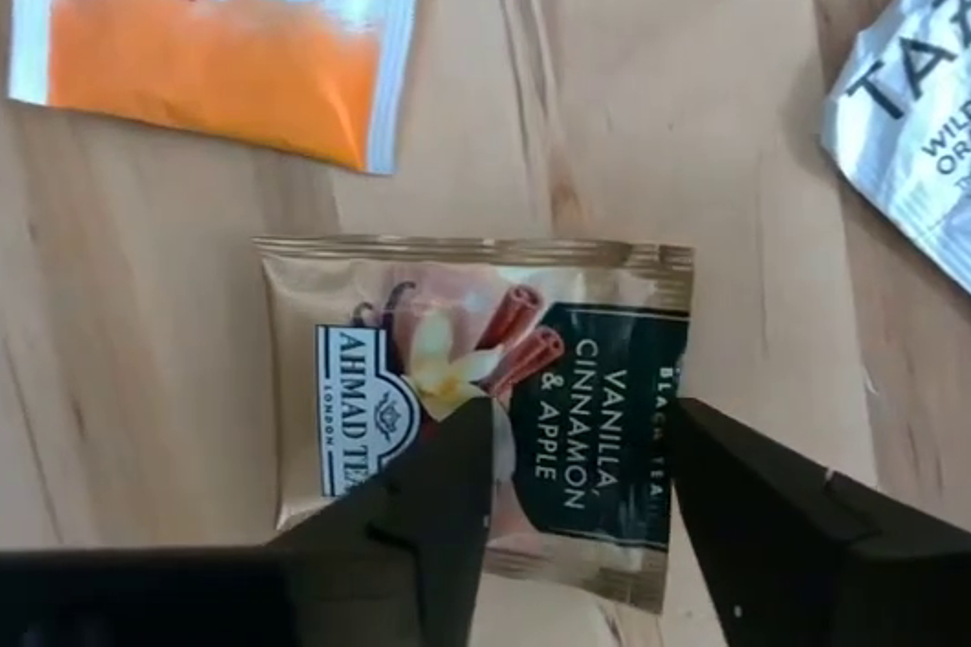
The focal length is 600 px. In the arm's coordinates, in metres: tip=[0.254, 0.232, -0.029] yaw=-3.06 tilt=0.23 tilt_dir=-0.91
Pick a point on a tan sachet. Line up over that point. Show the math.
Tan sachet: pixel (398, 354)
Where the gripper would land: (596, 422)
Error right in the picture ≈ -0.033 m
Error up in the picture ≈ 0.015 m
Picture right, in the arm's axes = (cos(yaw), sin(yaw)) = (cos(-3.06), sin(-3.06)) = (-0.997, -0.082)
Picture up, in the arm's axes = (-sin(yaw), cos(yaw)) = (0.082, -0.997)
Move = error right × picture right + error up × picture up = -0.033 × (-0.997, -0.082) + 0.015 × (0.082, -0.997) = (0.034, -0.012) m
New position = tip + move = (0.254, 0.232) + (0.034, -0.012) = (0.288, 0.220) m
Length of the move = √(0.034² + (-0.012)²) = 0.036 m
Lined up before the move (within 0.02 m)? 0.036 ≥ 0.02, so no
